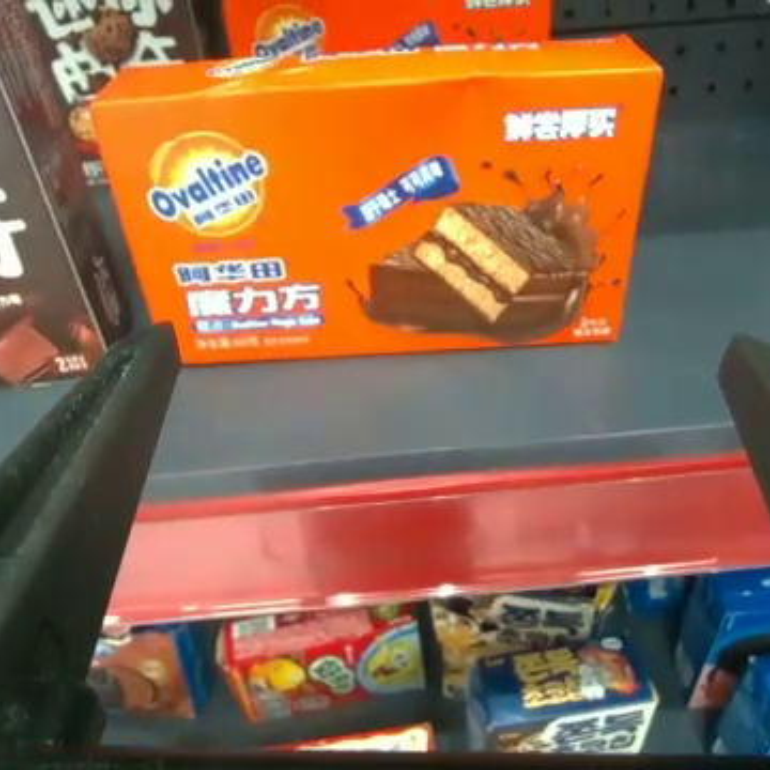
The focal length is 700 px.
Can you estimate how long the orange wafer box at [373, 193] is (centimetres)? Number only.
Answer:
17.3
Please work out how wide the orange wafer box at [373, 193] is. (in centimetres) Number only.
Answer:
10.4
